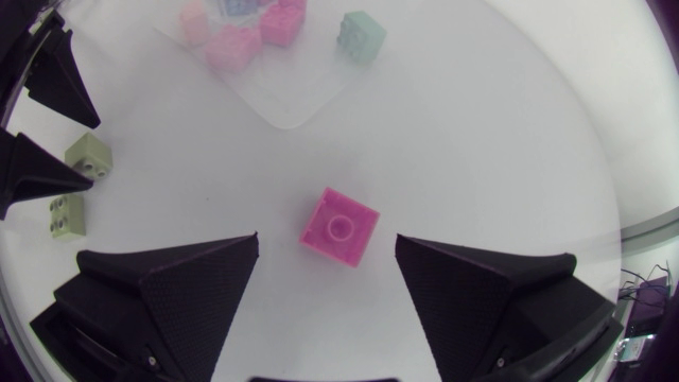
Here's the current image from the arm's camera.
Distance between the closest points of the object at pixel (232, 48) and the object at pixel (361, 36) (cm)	6
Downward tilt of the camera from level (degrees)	72
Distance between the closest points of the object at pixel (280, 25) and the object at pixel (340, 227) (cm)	12
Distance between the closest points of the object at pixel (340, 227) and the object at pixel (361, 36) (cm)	11
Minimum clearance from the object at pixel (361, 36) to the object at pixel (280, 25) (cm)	3
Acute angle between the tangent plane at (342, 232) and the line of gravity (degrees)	83
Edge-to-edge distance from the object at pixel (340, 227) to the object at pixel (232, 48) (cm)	11
